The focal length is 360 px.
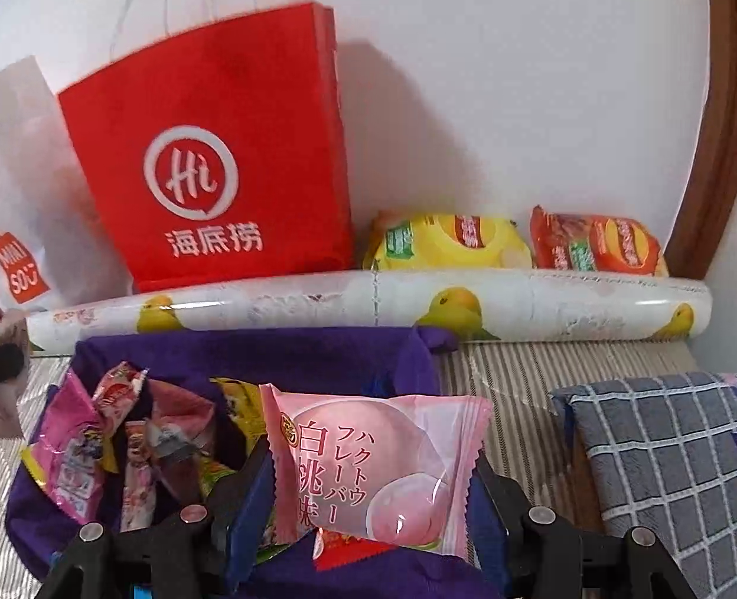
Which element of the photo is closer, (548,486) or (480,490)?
(480,490)

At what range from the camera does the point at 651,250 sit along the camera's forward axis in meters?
0.330

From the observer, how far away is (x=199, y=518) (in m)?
0.065

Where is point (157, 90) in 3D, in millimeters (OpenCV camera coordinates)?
(-151, -159, 201)

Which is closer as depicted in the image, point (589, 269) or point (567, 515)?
point (567, 515)

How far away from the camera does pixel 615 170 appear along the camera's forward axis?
35.1cm

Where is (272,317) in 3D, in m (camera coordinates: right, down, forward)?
(-0.074, 0.013, 0.275)

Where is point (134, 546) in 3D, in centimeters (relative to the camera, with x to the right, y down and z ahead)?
(-5.4, 5.4, 5.5)

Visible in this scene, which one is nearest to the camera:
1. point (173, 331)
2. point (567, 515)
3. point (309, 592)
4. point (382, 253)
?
point (309, 592)

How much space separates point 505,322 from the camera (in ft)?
0.888

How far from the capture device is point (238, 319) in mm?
275

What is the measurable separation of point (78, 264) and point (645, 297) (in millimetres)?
554

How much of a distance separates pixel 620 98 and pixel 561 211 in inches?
6.66

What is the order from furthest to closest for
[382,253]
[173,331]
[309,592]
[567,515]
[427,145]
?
1. [427,145]
2. [382,253]
3. [173,331]
4. [567,515]
5. [309,592]

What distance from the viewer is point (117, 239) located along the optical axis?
0.288 meters

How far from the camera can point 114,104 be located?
201mm

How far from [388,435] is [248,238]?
237 millimetres

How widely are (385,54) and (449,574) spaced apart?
409 millimetres

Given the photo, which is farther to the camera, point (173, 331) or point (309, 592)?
point (173, 331)

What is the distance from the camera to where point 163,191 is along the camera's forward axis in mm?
258

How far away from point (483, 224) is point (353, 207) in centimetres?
14.4

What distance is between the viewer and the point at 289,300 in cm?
27.1

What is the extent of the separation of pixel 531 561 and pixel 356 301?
8.84 inches
